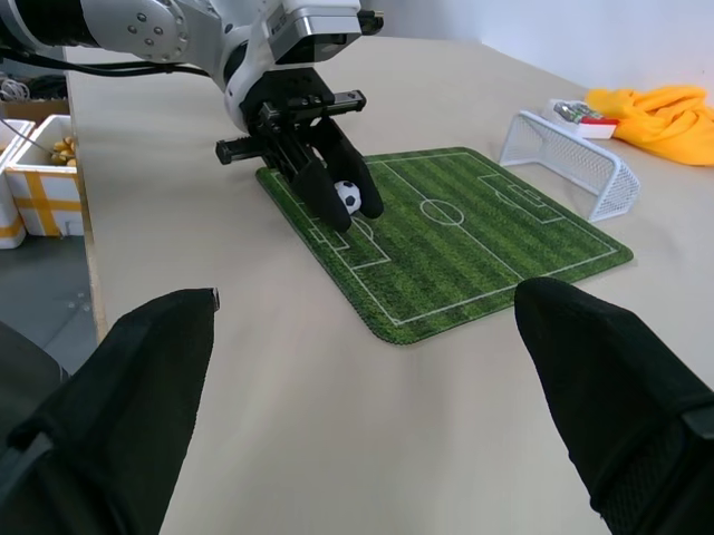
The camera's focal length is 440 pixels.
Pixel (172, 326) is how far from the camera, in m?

About 0.077 metres

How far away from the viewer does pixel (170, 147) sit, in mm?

About 356 millimetres

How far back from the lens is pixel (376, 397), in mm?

About 197 millimetres

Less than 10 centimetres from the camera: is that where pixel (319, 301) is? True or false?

False

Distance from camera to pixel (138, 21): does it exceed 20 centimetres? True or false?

True

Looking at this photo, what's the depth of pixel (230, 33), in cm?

About 29.1 centimetres

